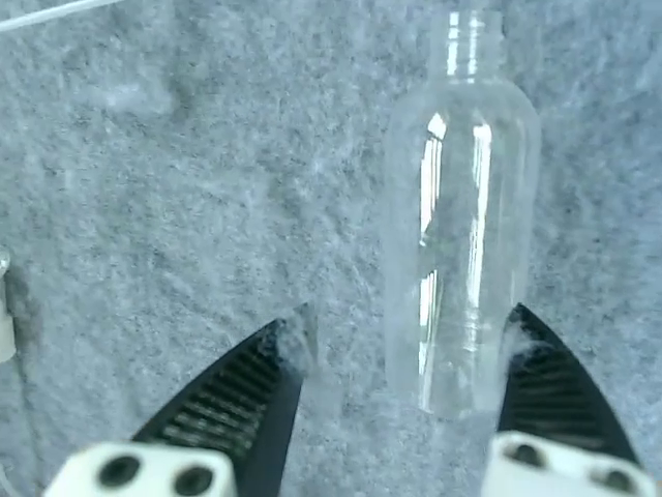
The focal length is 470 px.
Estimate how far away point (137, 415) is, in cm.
21.7
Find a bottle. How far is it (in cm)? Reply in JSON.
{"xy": [462, 137], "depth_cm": 14.8}
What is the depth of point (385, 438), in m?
0.196
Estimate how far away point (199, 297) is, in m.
0.187
